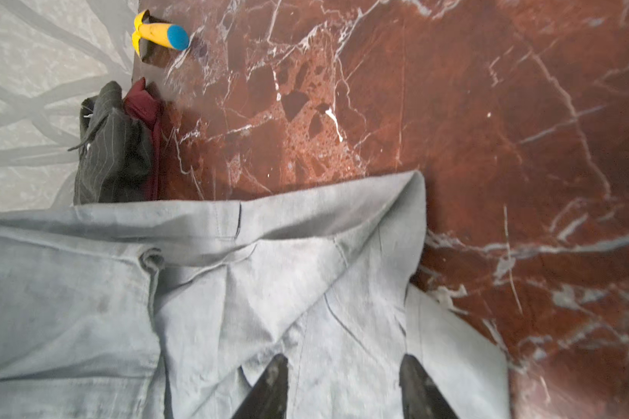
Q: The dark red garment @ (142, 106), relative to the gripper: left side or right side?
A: left
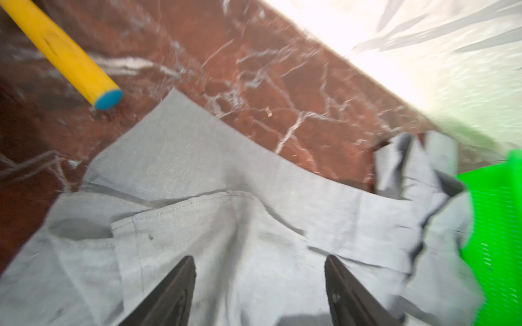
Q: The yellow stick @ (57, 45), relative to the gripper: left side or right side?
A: left
